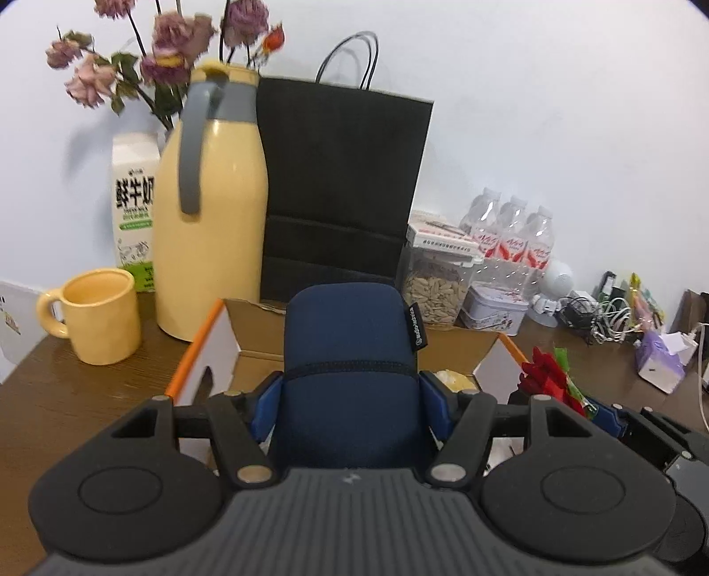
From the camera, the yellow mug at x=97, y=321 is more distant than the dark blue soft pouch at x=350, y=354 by 123 millimeters.
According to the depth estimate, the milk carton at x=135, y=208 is 372 millimeters from the camera.
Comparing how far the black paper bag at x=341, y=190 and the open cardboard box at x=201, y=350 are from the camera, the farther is the black paper bag.
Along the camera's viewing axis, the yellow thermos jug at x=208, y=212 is 299 millimeters out.
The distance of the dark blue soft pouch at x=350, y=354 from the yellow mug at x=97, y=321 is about 286 millimeters.
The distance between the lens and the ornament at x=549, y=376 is 154 millimeters.
